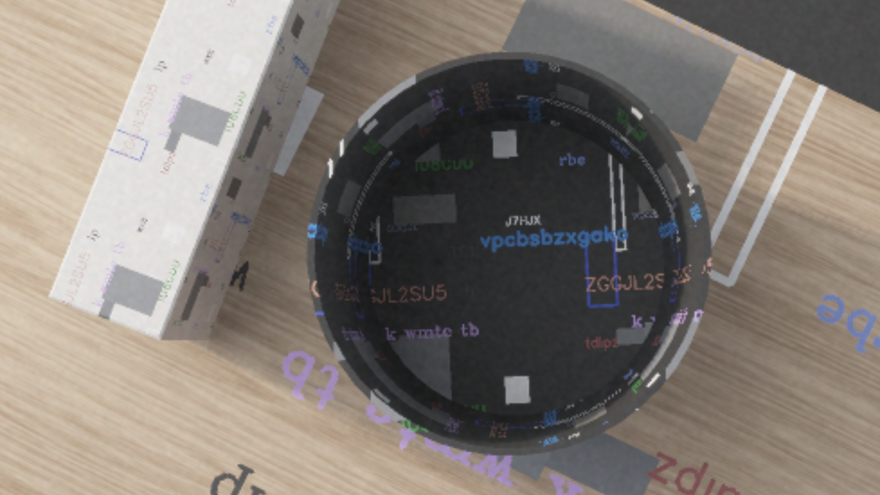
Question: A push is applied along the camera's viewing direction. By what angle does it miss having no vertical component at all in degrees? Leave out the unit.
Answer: 85

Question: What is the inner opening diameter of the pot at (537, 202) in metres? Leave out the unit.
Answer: 0.111

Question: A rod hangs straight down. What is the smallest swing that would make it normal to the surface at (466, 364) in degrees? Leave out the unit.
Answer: 0

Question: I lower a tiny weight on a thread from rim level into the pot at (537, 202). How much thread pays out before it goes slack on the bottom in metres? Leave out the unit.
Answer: 0.089

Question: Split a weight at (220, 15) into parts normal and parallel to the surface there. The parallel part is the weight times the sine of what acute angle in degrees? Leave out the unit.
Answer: 0

